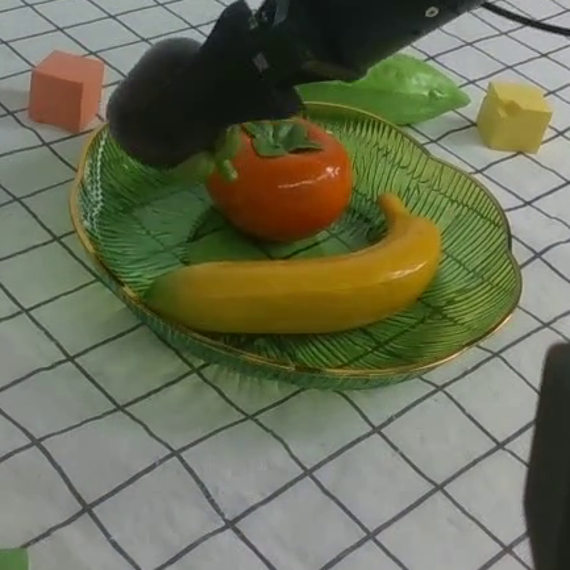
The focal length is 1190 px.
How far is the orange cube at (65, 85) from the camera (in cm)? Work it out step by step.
True size ≈ 4.8 cm
Opposite edges: (56, 126), (74, 52)
Apparent size = sqrt((74 - 56)^2 + (126 - 52)^2) = 76 px
Depth = focal length * true size / apparent size = 1190 * 4.8 / 76 = 75.2 cm
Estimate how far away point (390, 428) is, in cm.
57.6
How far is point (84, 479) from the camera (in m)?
0.521
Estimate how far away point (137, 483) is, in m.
0.524
